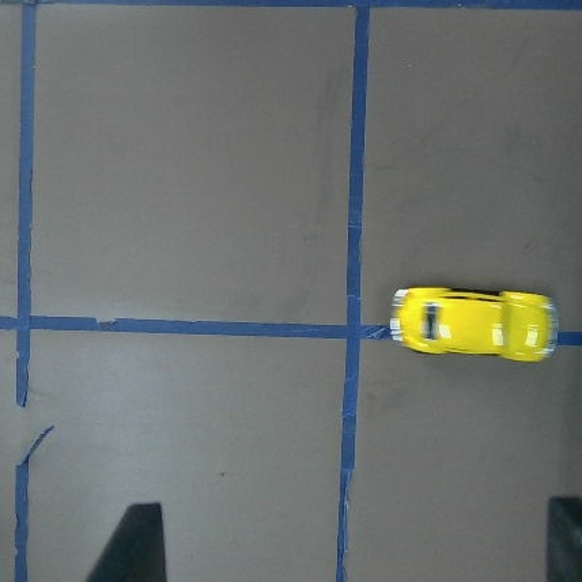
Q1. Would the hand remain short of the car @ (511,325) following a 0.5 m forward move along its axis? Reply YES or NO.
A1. NO

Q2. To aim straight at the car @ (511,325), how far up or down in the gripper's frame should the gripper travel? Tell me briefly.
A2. The car @ (511,325) is 0.006 m up.

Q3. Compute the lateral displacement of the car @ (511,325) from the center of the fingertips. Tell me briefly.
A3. 0.128 m to the right, more or less.

